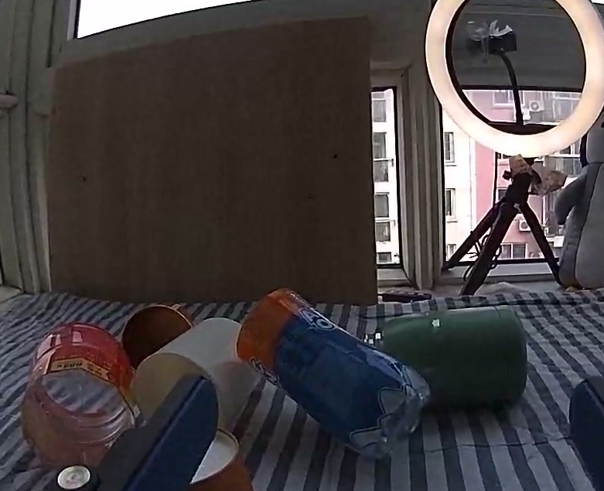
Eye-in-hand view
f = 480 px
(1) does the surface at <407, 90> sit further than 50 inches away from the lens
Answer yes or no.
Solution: No.
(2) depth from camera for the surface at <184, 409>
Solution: 4.0 inches.
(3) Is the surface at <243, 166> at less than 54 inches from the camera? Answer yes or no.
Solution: Yes.
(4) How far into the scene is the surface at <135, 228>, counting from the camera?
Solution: 27.9 inches.
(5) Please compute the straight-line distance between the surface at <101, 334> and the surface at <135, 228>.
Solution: 15.6 inches.
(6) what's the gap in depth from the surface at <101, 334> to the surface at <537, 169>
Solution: 9.2 inches.
